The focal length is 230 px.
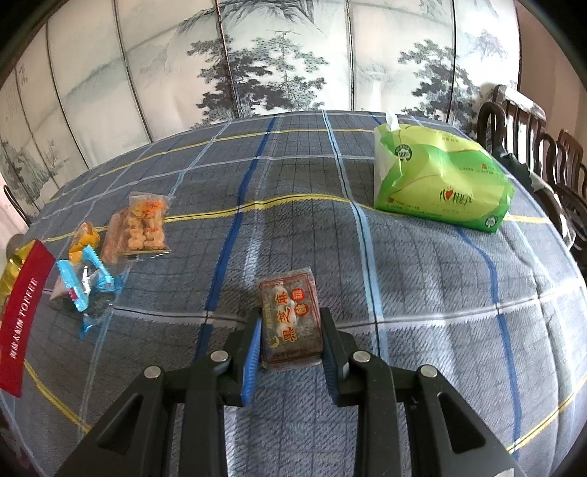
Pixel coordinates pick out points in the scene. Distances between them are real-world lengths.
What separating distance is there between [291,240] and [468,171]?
0.161 m

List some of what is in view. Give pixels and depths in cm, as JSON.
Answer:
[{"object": "sesame cake packet", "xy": [290, 317], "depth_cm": 11.0}]

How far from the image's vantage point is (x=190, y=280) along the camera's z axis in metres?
0.156

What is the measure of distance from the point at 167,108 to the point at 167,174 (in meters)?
0.791

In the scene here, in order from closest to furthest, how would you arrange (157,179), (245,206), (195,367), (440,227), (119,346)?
(195,367) → (119,346) → (440,227) → (245,206) → (157,179)

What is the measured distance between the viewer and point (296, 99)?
2.528 feet

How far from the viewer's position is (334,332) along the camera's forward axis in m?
0.095

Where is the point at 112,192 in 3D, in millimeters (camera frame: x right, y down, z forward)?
(-310, -108, 295)

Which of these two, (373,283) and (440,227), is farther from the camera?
(440,227)

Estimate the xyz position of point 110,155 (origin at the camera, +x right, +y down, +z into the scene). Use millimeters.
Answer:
(-977, -540, 854)

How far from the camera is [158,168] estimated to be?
0.315 metres

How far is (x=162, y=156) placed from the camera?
354mm

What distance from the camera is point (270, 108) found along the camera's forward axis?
78.9 centimetres

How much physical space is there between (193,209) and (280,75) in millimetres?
804

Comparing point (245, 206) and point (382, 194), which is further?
point (245, 206)

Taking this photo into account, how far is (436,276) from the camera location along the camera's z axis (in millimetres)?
128

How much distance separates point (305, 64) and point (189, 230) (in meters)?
0.868

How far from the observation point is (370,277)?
0.138m
